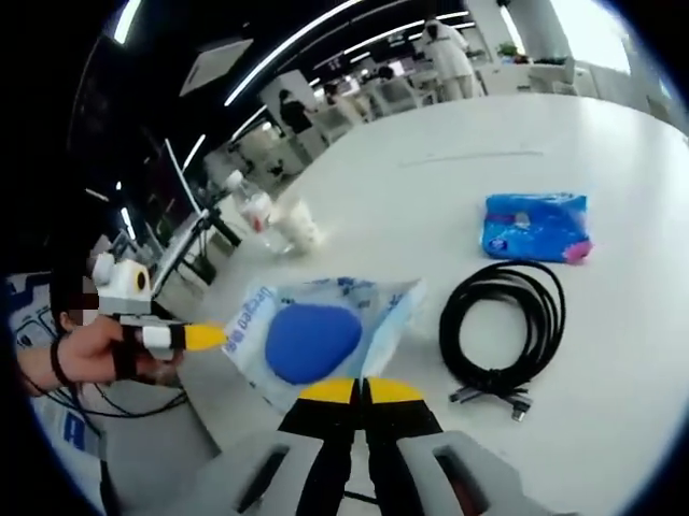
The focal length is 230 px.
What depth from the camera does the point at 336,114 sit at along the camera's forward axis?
7.108ft

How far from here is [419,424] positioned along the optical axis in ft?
0.205

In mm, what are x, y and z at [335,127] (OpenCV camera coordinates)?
(-234, -1693, 2341)

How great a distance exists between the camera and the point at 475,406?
0.415 feet

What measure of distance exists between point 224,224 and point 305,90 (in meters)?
3.768

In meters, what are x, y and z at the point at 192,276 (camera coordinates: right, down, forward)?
(-1.179, 0.056, 1.351)

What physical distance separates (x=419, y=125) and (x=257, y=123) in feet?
14.364

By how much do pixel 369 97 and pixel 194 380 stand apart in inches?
127.92

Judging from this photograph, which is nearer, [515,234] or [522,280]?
[522,280]

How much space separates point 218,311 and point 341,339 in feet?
1.224

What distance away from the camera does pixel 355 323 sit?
0.533 ft

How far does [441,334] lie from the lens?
173 mm

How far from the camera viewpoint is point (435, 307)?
7.85 inches

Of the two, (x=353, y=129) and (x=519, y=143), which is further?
(x=353, y=129)

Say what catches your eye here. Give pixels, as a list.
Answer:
- clear pouch [323,328]

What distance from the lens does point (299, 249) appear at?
362 millimetres

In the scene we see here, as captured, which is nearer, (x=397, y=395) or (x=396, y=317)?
(x=397, y=395)

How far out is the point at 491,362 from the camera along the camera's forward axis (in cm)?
14.1
